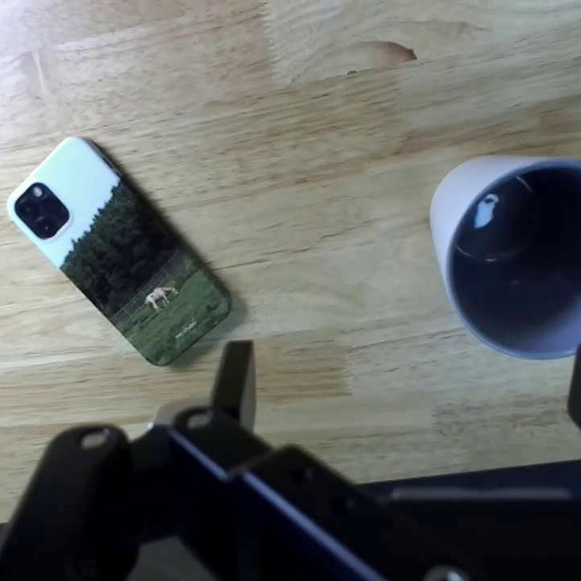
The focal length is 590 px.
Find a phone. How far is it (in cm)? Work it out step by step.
Location: (81, 212)
Edge pixels: (38, 167), (201, 336)
Span in pixels = sqrt((201 - 38)**2 + (336 - 167)**2) = 235 px
True span ~ 14.7 cm
Depth = focal length * true span / span in pixels = 590 * 14.7 / 235 = 36.9 cm
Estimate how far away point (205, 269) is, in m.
0.38
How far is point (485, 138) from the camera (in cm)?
34.9
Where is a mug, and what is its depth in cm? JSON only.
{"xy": [545, 227], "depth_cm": 34.7}
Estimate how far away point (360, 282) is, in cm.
38.1
